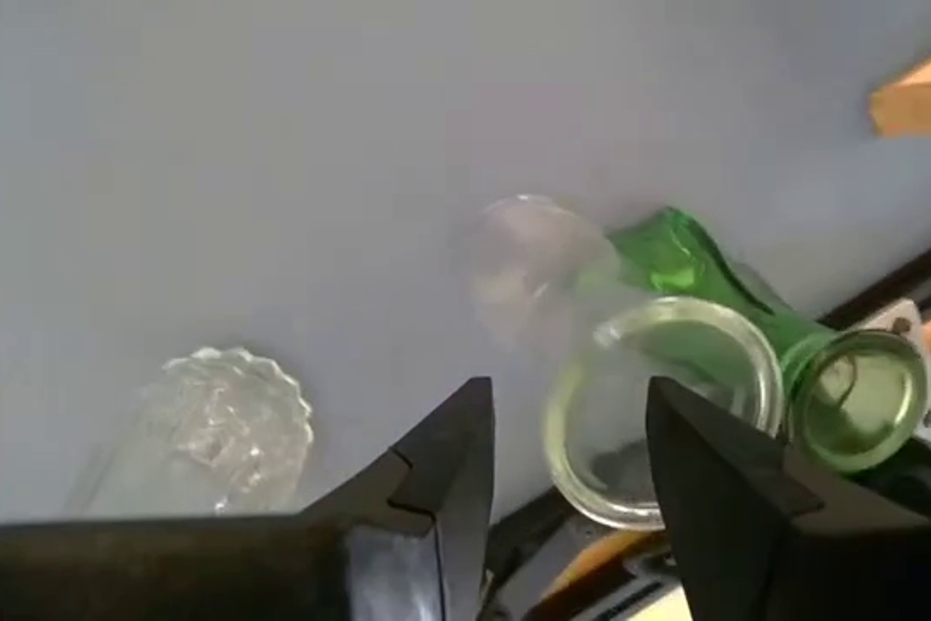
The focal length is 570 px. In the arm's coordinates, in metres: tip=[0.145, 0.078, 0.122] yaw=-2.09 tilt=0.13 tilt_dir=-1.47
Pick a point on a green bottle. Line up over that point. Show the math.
Green bottle: at (850, 371)
Going straight down, the gripper lands at: (516, 264)
Error right in the image: about 0.075 m
Error up in the image: about -0.007 m
Image right, in the arm's axes = (cos(yaw), sin(yaw)) = (cos(-2.09), sin(-2.09)) = (-0.496, -0.868)
Image up, in the arm's axes = (-sin(yaw), cos(yaw)) = (0.868, -0.496)
Move = error right * image right + error up * image up = 0.075 * (-0.496, -0.868) + (-0.007) * (0.868, -0.496) = (-0.043, -0.062) m
New position = tip + move = (0.145, 0.078) + (-0.043, -0.062) = (0.102, 0.016) m
Length of the move = sqrt((-0.043)^2 + (-0.062)^2) = 0.075 m
Lined up before the move (within 0.02 m)? 0.075 >= 0.02, so no
